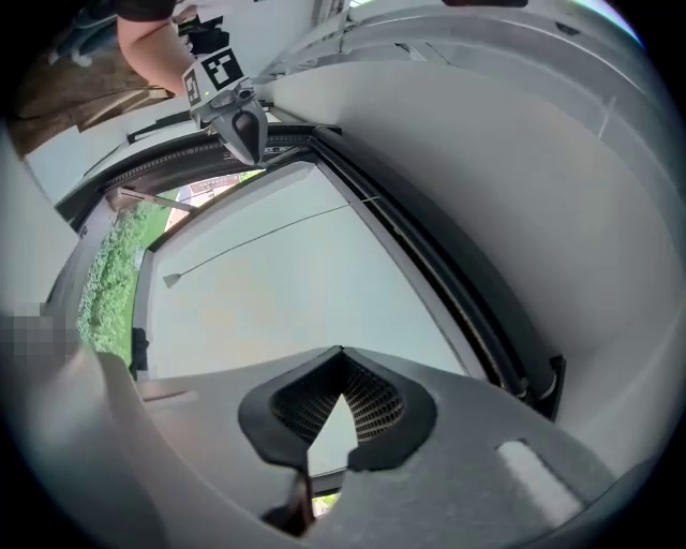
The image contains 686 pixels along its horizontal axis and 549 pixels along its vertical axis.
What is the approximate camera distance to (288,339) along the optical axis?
273 mm

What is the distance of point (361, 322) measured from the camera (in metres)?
0.28

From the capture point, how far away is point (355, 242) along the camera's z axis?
1.177ft

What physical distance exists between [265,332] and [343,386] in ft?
0.77

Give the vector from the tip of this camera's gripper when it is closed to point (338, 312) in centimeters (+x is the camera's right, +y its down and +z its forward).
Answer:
(-0.2, 2.5, 18.4)

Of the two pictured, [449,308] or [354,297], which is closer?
[449,308]

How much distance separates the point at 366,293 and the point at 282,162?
1.655ft

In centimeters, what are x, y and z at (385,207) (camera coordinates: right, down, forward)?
(7.4, -11.0, 26.7)

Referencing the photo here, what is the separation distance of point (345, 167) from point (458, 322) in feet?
1.23

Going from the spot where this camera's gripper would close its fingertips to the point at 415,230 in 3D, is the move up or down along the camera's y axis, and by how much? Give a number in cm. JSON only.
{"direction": "up", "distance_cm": 11.5}

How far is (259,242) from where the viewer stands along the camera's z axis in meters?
0.38

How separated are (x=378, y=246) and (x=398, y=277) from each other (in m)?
0.08

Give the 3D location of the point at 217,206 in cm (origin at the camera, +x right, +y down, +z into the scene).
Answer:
(-43.2, -21.8, 44.9)

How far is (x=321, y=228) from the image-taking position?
38.4 centimetres

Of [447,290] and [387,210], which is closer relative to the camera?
[447,290]

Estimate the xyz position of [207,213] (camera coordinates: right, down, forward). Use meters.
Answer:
(-0.471, -0.195, 0.445)

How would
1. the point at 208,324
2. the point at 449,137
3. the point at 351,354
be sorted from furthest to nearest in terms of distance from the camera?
the point at 208,324, the point at 449,137, the point at 351,354

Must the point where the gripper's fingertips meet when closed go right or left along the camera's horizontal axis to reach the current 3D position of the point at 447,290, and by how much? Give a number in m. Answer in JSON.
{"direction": "right", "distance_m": 0.152}

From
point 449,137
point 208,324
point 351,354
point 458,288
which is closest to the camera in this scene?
point 351,354

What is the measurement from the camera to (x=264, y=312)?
0.30m

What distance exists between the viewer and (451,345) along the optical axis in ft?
0.79

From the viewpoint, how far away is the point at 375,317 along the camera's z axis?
28.1 cm

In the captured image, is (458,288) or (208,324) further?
(208,324)

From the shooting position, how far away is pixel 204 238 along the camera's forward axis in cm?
41.1

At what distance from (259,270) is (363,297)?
0.778ft

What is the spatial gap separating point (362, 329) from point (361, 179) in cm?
29.1

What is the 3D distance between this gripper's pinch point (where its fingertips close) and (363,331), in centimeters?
18.0
